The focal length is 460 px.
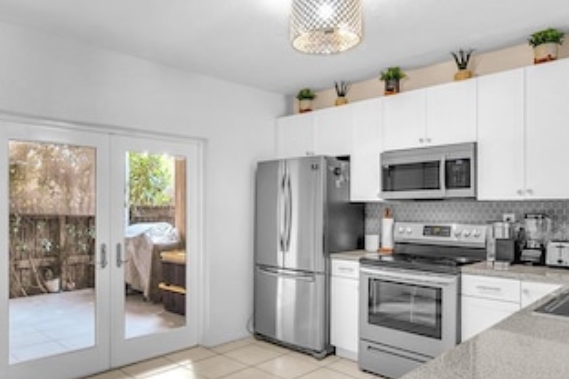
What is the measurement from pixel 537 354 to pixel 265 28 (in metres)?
2.54

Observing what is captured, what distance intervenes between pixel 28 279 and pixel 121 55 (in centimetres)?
181

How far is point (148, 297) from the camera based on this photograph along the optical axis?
3826mm

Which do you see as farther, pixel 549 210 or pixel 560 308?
pixel 549 210

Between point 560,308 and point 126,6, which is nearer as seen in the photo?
point 560,308

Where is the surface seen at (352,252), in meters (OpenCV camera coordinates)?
(0.59, 0.57, 4.20)

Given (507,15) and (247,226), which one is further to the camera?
(247,226)

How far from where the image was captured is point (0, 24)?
291 cm

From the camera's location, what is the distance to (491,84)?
3.43 meters

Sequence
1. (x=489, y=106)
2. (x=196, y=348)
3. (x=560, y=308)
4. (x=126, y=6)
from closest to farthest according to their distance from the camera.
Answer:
(x=560, y=308) < (x=126, y=6) < (x=489, y=106) < (x=196, y=348)

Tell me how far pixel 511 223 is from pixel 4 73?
3718 mm

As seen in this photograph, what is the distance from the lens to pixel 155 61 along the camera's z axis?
3.77m

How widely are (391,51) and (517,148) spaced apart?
116cm

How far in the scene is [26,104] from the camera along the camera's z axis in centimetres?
301

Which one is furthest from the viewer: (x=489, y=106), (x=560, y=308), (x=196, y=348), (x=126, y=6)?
(x=196, y=348)

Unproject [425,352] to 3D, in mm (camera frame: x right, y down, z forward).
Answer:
(978, 1158, 3317)

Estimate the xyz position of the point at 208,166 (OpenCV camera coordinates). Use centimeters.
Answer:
(-71, -20, 419)

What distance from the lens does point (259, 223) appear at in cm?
448

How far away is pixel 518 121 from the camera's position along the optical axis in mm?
3314

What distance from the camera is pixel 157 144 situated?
12.7ft

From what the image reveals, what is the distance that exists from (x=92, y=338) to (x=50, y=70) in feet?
6.53

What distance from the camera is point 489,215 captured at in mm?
3756

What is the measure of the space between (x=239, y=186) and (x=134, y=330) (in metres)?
1.63
